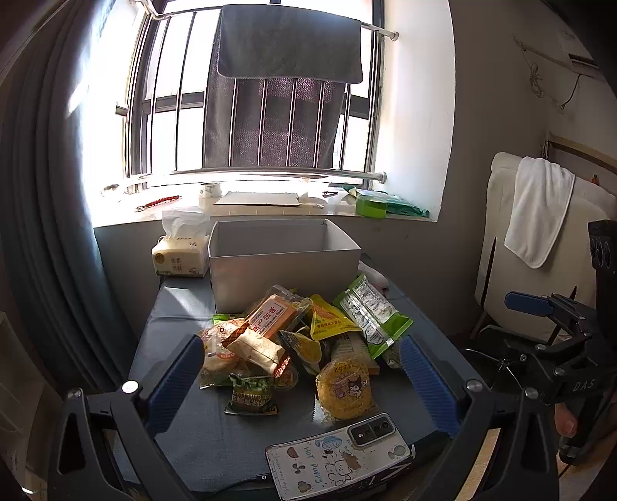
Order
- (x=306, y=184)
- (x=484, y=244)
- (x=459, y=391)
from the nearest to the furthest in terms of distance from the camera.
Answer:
(x=459, y=391)
(x=484, y=244)
(x=306, y=184)

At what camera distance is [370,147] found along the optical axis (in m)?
1.08

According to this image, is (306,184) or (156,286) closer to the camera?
(156,286)

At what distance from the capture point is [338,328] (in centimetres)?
33.0

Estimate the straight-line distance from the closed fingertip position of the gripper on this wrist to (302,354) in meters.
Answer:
0.18

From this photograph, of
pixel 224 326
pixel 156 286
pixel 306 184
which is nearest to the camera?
pixel 224 326

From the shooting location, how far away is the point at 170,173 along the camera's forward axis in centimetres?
86.2

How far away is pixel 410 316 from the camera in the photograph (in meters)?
0.46

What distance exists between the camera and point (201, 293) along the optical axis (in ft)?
1.56

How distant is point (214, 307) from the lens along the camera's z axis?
17.35 inches

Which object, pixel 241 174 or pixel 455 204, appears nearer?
pixel 455 204

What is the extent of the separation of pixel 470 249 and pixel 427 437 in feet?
3.02

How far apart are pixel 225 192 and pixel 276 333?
0.74 m

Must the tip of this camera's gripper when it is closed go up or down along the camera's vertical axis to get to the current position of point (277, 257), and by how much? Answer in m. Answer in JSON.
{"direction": "up", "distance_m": 0.051}

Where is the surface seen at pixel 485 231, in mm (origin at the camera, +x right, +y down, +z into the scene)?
(661, -131, 670)

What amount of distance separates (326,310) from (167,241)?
41.8 cm

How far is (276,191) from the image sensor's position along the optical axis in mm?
914

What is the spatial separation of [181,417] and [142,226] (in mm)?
521

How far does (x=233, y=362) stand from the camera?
27.7 cm

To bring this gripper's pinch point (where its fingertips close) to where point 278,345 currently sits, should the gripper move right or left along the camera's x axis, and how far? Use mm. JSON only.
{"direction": "left", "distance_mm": 35}

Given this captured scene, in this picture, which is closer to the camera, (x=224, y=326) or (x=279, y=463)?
(x=279, y=463)

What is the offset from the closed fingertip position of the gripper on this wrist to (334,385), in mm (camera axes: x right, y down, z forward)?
(38, 113, 138)

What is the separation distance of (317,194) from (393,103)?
0.64m

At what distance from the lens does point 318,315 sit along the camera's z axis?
1.127ft

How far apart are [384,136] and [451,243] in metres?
0.64

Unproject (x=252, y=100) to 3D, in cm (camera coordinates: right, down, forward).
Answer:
(-21.9, -71.2, 81.2)

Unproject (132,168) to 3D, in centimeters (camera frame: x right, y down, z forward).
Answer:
(-82.4, -47.1, 84.2)
